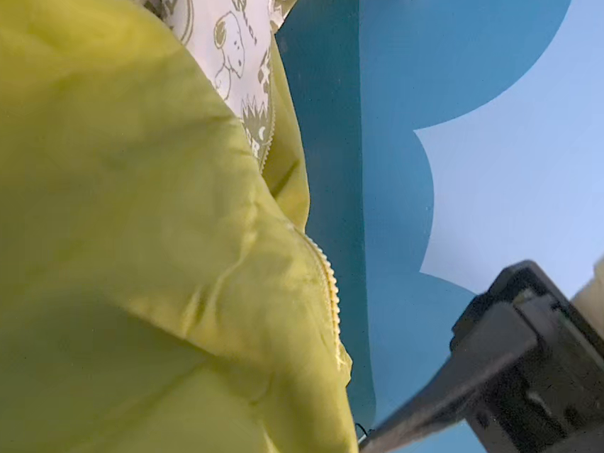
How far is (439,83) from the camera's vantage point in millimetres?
752

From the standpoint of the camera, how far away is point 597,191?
66.8 centimetres

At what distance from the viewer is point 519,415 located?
0.18 metres

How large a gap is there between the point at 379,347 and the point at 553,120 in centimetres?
40.0

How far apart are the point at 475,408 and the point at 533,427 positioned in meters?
0.02

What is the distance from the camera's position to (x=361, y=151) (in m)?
0.78

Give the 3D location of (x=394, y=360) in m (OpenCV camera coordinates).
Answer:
(0.148, 0.204, 0.737)

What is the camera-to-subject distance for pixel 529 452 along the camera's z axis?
0.572ft

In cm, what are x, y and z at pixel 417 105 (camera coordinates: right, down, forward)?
(18.0, -16.6, 76.0)

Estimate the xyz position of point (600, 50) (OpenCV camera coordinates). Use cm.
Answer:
(41.3, -22.0, 68.4)

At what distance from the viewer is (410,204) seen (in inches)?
29.55

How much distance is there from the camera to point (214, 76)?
268mm

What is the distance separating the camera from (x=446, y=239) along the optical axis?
729mm

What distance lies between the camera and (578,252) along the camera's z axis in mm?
667

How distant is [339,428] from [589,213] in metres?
0.68
